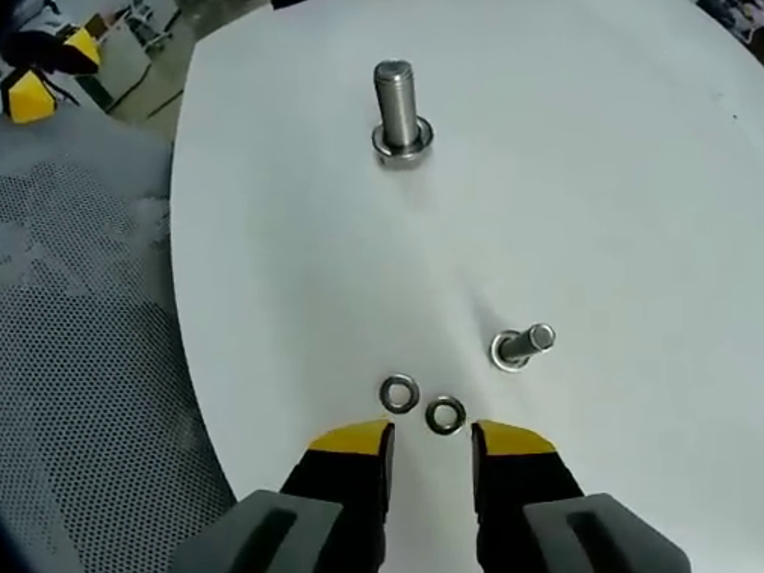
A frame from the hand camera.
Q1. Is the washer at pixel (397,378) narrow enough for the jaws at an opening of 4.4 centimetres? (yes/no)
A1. yes

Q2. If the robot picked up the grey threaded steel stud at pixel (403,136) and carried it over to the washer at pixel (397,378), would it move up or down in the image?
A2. down

